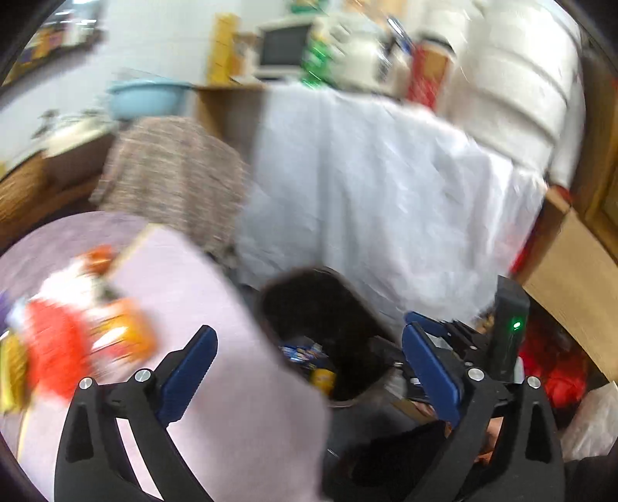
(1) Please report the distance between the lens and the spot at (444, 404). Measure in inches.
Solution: The spot at (444, 404) sits about 2.5 in away.
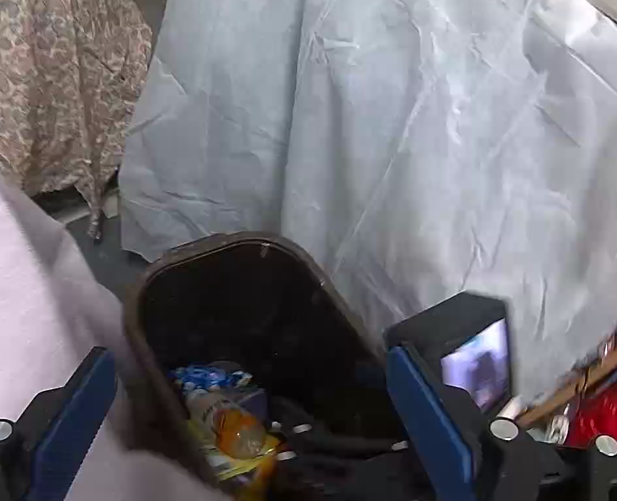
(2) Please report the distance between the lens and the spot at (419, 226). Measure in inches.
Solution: The spot at (419, 226) sits about 14.8 in away.
